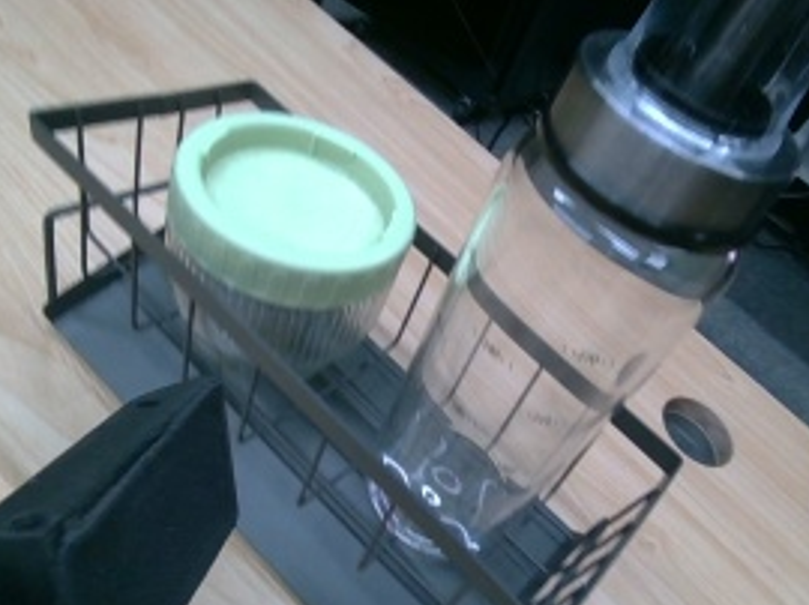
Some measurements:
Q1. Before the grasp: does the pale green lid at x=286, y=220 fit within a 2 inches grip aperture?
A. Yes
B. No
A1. B

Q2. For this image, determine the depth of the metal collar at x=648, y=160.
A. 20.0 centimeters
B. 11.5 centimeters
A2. B

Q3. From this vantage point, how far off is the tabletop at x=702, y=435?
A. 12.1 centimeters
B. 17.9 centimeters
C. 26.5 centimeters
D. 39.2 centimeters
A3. D

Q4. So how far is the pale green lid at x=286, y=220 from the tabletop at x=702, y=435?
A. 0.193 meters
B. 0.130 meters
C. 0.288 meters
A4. C

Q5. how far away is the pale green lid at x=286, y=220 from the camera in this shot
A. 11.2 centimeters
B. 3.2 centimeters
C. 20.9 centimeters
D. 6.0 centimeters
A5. C

